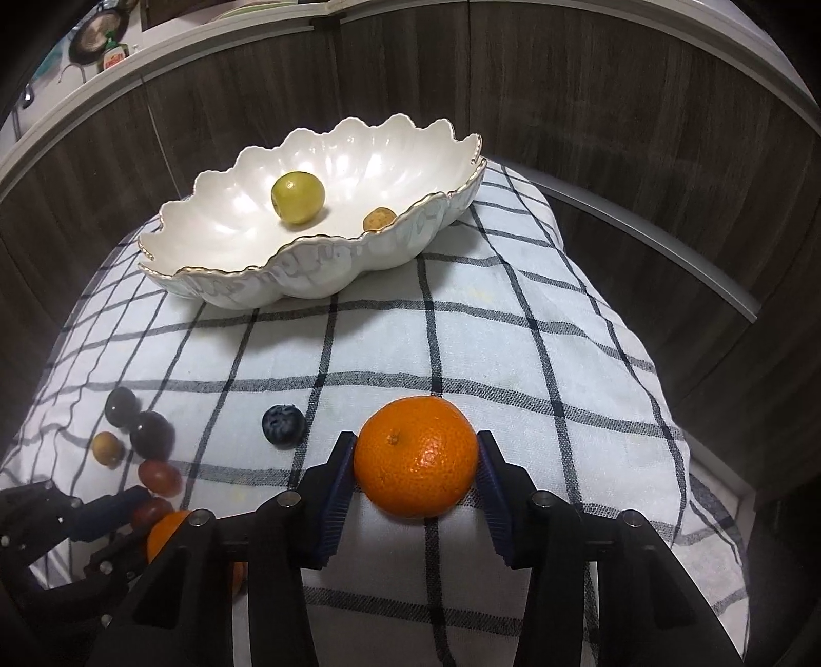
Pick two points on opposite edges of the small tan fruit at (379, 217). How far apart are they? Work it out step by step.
Actual size: about 2.4 cm
Edge pixels: (362, 227), (393, 211)
Apparent size = sqrt((393 - 362)^2 + (227 - 211)^2) = 35 px
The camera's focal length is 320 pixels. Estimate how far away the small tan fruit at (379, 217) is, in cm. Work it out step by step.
Distance = focal length * actual size / apparent size = 320 * 2.4 / 35 = 21.9 cm
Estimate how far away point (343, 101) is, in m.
0.58
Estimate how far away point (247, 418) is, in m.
0.15
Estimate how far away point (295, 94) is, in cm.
49.9
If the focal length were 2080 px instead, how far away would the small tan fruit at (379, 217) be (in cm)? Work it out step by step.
Distance = focal length * actual size / apparent size = 2080 * 2.4 / 35 = 142.6 cm
